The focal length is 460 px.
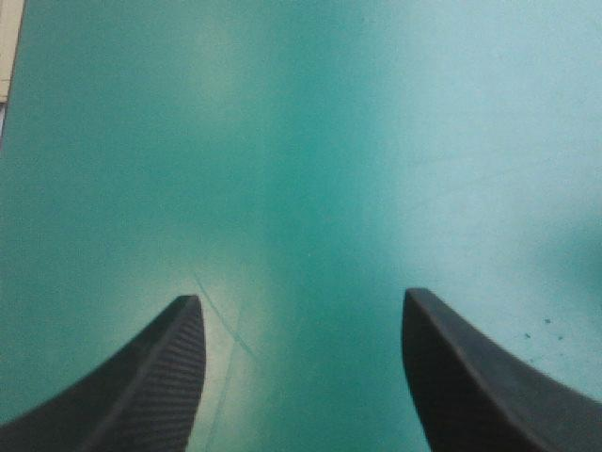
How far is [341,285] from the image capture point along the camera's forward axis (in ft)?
0.895

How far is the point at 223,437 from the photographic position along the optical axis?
27.0cm

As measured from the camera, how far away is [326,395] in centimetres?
26.2

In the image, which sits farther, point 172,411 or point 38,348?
point 38,348

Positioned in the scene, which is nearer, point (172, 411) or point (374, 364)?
point (172, 411)

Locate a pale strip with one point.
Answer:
(9, 47)

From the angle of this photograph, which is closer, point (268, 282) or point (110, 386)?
point (110, 386)

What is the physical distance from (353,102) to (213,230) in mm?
121

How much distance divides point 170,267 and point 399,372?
152mm

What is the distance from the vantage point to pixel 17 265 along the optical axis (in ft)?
1.045

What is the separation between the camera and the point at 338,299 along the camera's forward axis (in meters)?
0.271

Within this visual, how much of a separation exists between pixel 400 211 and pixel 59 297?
0.226 metres

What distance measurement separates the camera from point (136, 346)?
0.299ft

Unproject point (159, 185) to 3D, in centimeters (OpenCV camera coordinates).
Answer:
(-9.2, -1.2, 31.2)

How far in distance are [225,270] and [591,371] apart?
0.205m

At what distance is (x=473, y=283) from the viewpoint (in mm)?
259

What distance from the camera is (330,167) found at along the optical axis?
0.289m

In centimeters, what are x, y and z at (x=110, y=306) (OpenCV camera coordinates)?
(-12.0, 6.6, 30.0)
